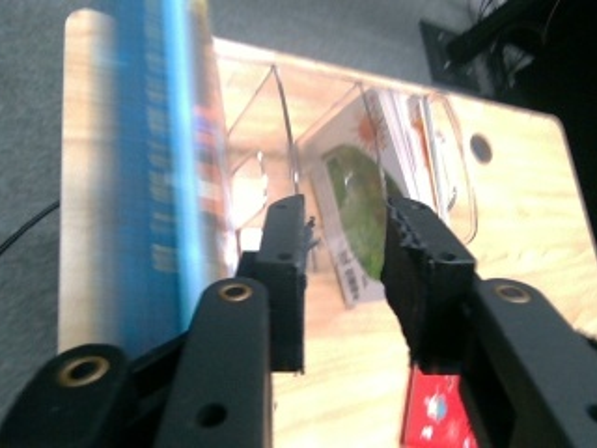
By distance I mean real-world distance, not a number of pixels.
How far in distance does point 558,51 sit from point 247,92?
152.9 cm

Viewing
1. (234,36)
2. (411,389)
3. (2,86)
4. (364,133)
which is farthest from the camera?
(234,36)

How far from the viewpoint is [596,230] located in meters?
1.263

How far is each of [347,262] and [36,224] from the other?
0.770m

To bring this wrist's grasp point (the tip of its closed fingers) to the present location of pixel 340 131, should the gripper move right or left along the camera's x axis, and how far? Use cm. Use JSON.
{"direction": "right", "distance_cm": 2.7}

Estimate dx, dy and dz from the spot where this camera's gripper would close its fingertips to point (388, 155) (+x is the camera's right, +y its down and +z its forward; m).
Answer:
(0.062, -0.058, 0.220)

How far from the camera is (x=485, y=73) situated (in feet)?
5.994

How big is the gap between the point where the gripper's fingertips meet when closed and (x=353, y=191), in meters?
0.266

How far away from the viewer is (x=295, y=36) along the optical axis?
4.558 ft

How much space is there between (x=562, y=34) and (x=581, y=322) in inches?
51.49

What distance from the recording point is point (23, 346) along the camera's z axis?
2.660 ft

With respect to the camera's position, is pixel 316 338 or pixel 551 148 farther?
pixel 551 148

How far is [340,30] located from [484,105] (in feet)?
3.322

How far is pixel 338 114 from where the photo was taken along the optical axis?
1.232 ft

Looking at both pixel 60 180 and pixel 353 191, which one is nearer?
pixel 353 191

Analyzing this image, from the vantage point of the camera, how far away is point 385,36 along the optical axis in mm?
1608

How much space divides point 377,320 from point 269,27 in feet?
3.930

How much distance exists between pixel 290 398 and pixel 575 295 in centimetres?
52.3

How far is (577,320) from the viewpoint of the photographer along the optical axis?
24.41 inches

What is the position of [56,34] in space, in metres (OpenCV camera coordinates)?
(-0.592, -0.464, 0.996)

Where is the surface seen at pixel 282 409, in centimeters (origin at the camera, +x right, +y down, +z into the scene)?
(-1.4, 16.9, 36.8)

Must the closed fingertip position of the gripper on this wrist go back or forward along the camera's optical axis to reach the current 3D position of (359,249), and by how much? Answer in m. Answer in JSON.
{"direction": "forward", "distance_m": 0.276}

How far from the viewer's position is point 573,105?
138.3 cm

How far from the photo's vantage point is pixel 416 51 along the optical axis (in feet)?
5.523

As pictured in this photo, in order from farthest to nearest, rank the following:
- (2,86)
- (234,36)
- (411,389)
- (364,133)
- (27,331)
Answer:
(234,36) > (2,86) > (27,331) > (411,389) > (364,133)

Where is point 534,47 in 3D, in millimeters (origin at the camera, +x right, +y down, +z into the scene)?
(956, -714, 1610)

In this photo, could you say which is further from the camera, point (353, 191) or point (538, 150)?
point (538, 150)
